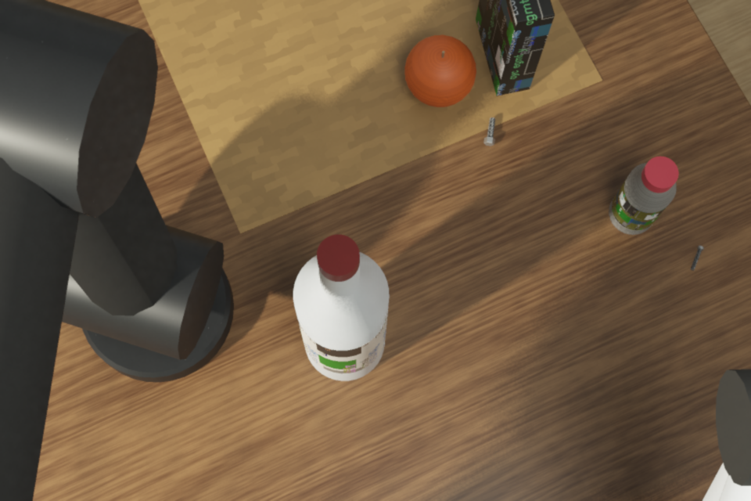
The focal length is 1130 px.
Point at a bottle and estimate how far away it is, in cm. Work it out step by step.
Position in the image: (644, 196)
Edges: (625, 181), (665, 208)
Size in pixels = √((665 − 625)² + (208 − 181)²) = 48 px
Actual size ≈ 4.3 cm
Distance from the camera = focal length × actual size ÷ size in pixels = 1130 × 4.3 ÷ 48 = 101.2 cm
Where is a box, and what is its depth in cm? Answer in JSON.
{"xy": [513, 40], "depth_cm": 102.7}
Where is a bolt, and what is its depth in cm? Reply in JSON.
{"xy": [490, 133], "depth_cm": 112.8}
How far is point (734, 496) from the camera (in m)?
0.68
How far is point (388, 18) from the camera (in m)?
1.17
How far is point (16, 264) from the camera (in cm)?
59.7
